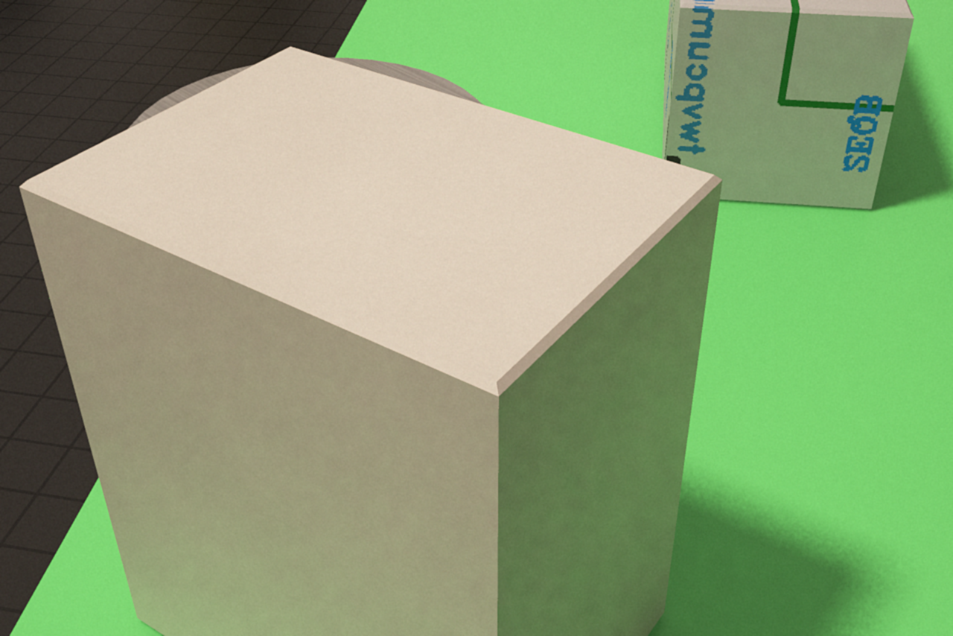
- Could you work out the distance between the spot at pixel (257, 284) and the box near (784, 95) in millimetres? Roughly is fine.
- ~182 mm
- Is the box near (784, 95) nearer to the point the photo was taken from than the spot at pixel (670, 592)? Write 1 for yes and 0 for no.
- 0
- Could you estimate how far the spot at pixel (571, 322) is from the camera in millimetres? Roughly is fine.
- ~117 mm
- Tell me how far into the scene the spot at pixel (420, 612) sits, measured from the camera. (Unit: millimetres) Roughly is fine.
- ~136 mm
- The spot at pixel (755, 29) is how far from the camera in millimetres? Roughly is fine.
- ~262 mm
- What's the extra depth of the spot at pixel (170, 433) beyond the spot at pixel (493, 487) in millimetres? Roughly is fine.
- ~33 mm
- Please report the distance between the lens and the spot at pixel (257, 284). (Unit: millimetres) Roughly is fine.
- ~122 mm
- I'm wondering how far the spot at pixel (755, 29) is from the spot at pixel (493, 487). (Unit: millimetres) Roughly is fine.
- ~178 mm
